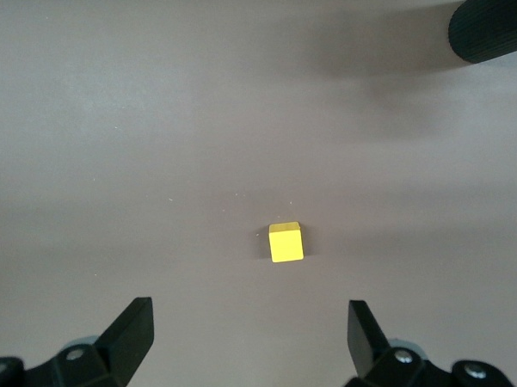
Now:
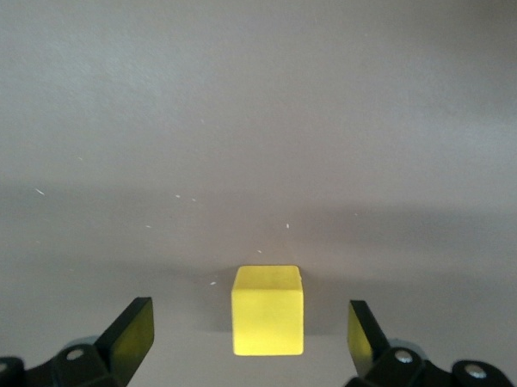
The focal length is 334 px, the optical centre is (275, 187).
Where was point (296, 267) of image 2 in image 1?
[296, 222]
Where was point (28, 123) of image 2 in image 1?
[162, 168]
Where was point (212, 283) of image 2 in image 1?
[257, 234]
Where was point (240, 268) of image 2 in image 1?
[270, 225]
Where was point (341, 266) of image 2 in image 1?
[319, 219]
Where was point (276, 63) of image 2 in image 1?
[276, 126]
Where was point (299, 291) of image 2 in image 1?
[298, 230]
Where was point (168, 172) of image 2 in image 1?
[230, 183]
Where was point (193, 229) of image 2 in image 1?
[245, 209]
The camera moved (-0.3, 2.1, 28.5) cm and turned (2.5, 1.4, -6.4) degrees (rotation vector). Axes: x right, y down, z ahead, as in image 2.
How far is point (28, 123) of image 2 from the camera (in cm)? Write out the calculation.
In image 1: (162, 168)
Lens distortion: small
With the camera's turn undone = (162, 168) rotated by (-2.5, -1.4, 6.4) degrees = (155, 169)
Shift in x = 155 - 28 = 127 px
Pixels from centre = 155 - 275 = -120 px
Depth = (focal length * move right - pixels from centre * move ahead) / shift = (334 * (-0.3) - (-120) * 28.5) / 127 = (-100.2 - (-3420)) / 127 = 3319.8 / 127 = 26.1 cm
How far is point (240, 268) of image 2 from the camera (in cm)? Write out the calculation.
In image 1: (270, 225)
Lens distortion: small
With the camera's turn undone = (270, 225) rotated by (-2.5, -1.4, 6.4) degrees = (257, 239)
Shift in y = 239 - 268 = -29 px
Pixels from centre = 239 - 187 = 52 px
Depth = (focal length * move down - pixels from centre * move ahead) / shift = (334 * 2.1 - 52 * 28.5) / (-29) = (701.4 - 1482) / (-29) = -780.6 / (-29) = 26.9 cm
